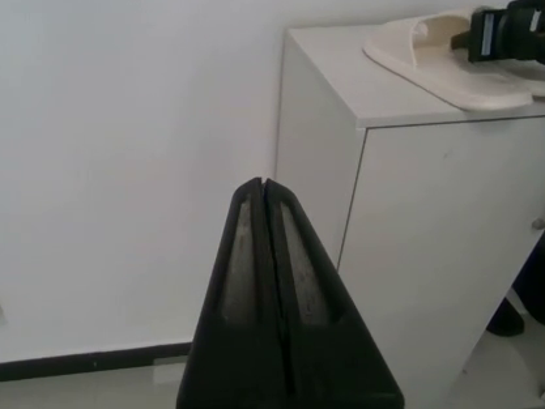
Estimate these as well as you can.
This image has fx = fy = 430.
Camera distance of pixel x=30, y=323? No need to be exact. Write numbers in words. seven hundred sixty-nine millimetres
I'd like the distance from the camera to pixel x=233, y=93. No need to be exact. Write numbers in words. five hundred eighty-four millimetres
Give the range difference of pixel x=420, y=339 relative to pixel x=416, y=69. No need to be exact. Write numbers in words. one hundred sixty-six millimetres
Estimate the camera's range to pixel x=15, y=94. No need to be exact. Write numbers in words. five hundred sixteen millimetres
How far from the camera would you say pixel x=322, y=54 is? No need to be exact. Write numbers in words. four hundred sixty-two millimetres
